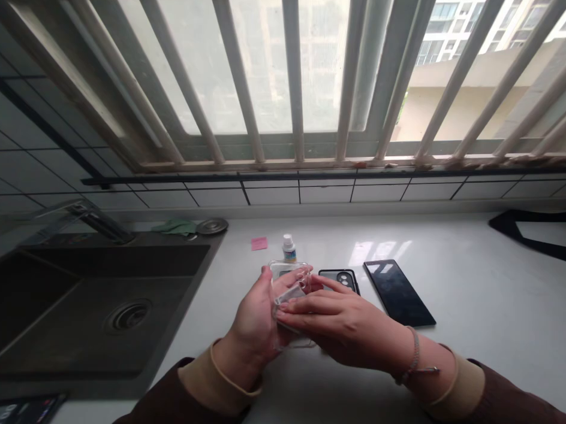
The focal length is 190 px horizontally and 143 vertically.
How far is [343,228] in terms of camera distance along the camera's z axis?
58.8cm

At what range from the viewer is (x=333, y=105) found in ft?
3.31

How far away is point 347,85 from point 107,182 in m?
0.64

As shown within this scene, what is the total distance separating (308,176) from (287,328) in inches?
16.18

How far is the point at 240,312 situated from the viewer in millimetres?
253

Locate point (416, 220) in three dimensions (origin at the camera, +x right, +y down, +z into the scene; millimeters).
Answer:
(405, 36, 539)

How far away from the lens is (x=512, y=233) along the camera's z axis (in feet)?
1.46

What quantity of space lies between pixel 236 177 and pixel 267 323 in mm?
417

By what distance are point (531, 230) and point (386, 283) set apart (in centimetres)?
42.9

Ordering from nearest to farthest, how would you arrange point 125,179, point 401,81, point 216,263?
point 401,81 < point 125,179 < point 216,263

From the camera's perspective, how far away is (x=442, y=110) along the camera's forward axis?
0.36 metres

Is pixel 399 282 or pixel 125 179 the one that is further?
pixel 125 179

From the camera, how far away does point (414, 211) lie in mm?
543

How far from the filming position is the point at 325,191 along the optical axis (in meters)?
0.53

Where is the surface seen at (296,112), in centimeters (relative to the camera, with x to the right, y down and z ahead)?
(2.9, -26.8, 38.8)

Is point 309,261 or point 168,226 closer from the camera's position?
point 168,226

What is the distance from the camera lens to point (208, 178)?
52.1cm

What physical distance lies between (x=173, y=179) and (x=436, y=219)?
0.76 metres

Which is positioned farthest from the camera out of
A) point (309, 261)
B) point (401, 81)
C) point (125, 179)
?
point (309, 261)

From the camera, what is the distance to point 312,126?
3.712 ft

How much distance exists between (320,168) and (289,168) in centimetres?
8.0

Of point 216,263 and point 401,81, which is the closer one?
point 401,81

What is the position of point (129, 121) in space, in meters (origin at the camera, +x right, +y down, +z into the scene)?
(-0.355, -0.283, 0.495)
